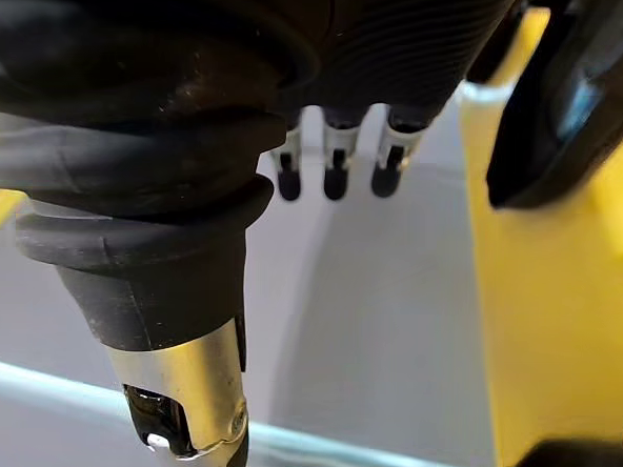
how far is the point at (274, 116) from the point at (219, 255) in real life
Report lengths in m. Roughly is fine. 0.03 m
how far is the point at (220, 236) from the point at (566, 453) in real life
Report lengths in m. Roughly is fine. 0.20 m
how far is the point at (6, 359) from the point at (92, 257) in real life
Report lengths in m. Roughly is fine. 0.79 m
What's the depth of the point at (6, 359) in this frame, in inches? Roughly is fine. 22 in
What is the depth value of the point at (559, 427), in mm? 206 mm
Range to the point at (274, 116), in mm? 70 mm
